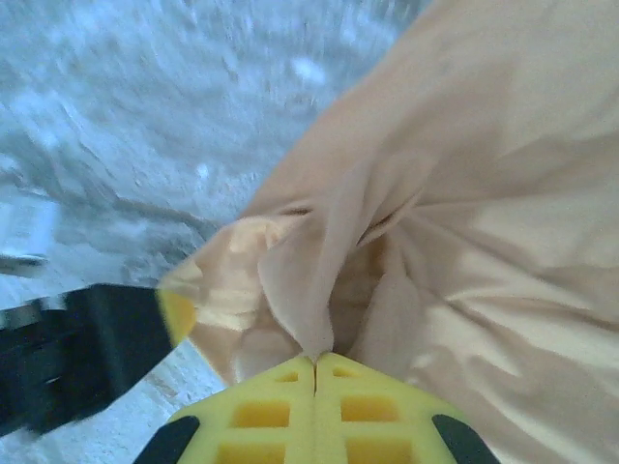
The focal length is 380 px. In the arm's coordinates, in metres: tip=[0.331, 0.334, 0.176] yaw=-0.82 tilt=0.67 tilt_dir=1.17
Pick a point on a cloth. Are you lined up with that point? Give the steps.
Cloth: at (430, 239)
Spot straight below the gripper: (384, 328)
Error right in the image ≈ 0.029 m
Error up in the image ≈ 0.051 m
Image right, in the arm's axes = (cos(yaw), sin(yaw)) = (cos(-0.82), sin(-0.82)) = (0.682, -0.731)
Image up, in the arm's axes = (-sin(yaw), cos(yaw)) = (0.731, 0.682)
Move = error right × image right + error up × image up = 0.029 × (0.682, -0.731) + 0.051 × (0.731, 0.682) = (0.057, 0.014) m
Target = tip + move = (0.331, 0.334) + (0.057, 0.014) = (0.388, 0.348) m
Length of the move = √(0.057² + 0.014²) = 0.059 m
Lined up (within 0.02 m)? 0.059 ≥ 0.02, so no
